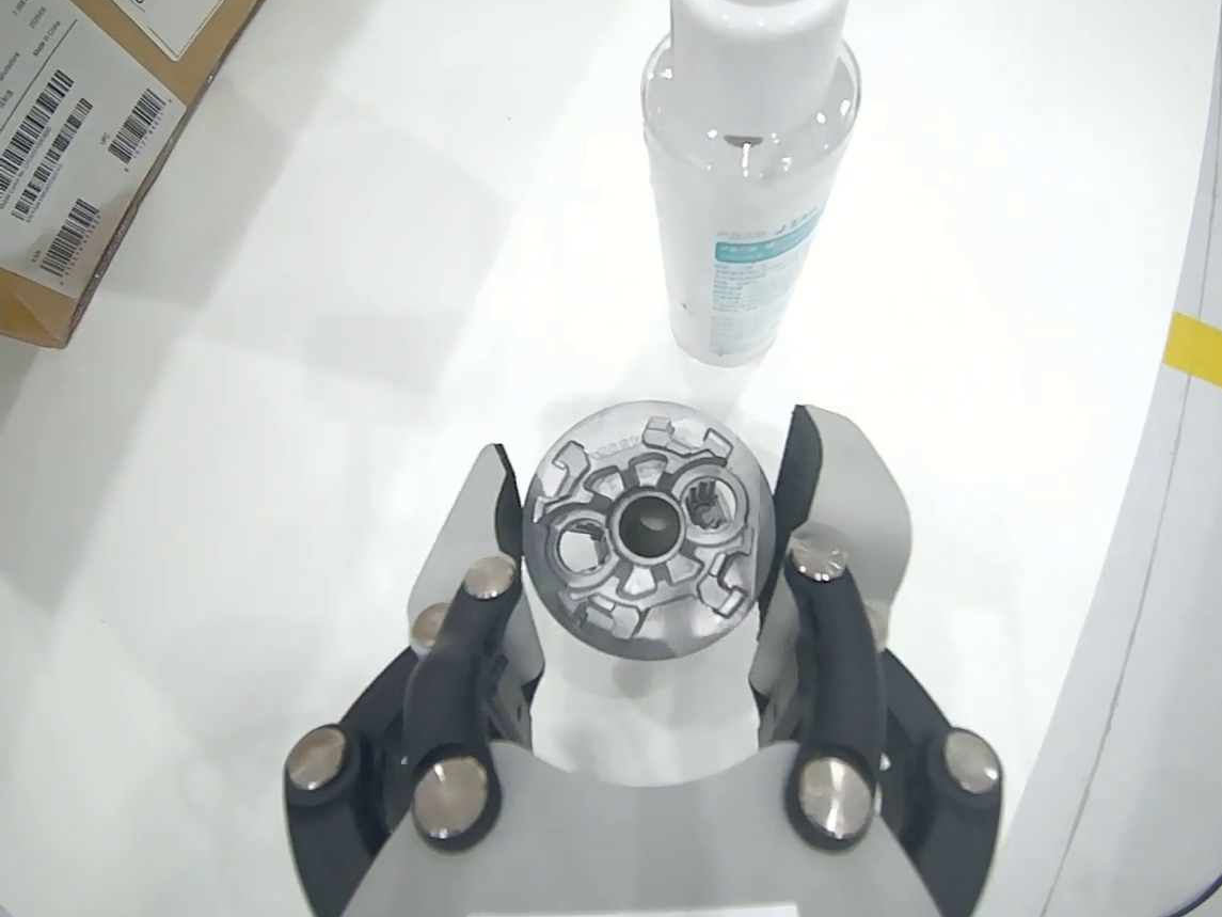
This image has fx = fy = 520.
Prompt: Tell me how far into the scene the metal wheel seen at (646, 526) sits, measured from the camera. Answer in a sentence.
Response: The camera is 10.6 centimeters from the metal wheel seen at (646, 526).

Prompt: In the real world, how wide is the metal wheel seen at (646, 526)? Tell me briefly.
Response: Best guess: 5.2 centimeters.

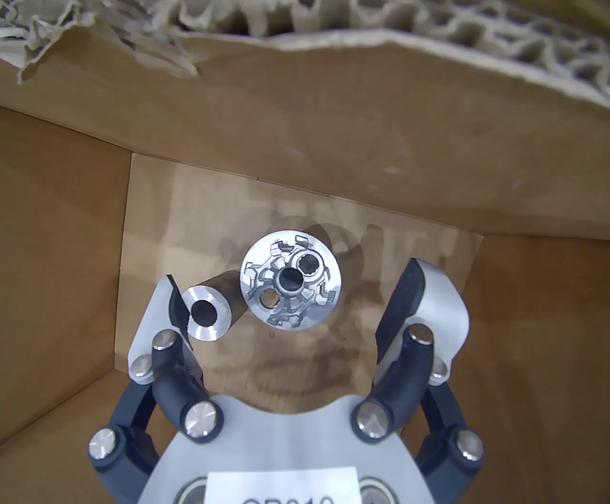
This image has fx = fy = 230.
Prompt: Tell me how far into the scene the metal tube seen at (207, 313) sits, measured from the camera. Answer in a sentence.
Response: The camera is 14.9 centimeters from the metal tube seen at (207, 313).

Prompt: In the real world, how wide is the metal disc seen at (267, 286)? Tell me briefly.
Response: Best guess: 5.5 centimeters.

